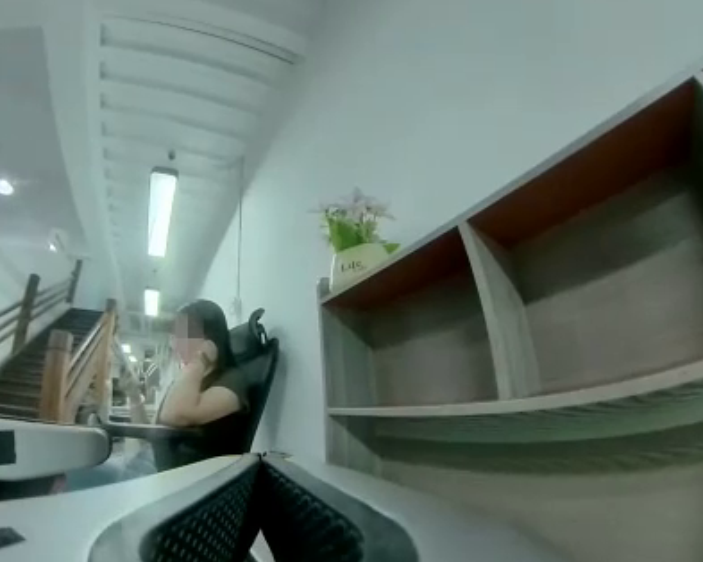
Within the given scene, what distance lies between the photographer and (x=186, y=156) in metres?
1.911

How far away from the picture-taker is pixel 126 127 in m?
1.460

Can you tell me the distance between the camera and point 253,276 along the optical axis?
1373 mm

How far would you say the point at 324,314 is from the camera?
0.546m

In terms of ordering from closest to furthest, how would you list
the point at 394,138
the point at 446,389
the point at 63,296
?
the point at 446,389 < the point at 394,138 < the point at 63,296

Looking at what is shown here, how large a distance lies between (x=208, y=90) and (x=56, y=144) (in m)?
1.386

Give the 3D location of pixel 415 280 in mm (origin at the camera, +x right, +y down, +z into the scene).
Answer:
(112, -2, 488)

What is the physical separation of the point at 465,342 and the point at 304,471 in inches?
16.31

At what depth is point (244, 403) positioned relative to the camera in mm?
712

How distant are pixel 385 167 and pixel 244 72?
61.58 inches

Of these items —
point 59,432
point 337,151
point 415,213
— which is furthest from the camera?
point 337,151

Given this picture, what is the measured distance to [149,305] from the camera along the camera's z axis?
3032 mm

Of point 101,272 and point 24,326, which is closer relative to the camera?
point 24,326

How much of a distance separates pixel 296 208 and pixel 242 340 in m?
0.575

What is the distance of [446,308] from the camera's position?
19.21 inches

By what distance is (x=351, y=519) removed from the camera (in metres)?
0.059

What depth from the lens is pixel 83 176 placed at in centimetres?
140.5

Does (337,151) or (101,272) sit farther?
(101,272)

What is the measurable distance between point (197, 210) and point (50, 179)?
1.518m

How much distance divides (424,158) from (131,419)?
1.119 meters

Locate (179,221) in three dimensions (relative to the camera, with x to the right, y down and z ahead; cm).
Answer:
(-181.2, -71.2, 252.3)

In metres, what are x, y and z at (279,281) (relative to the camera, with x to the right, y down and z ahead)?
(-0.287, 0.001, 1.076)

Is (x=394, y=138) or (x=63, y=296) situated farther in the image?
(x=63, y=296)
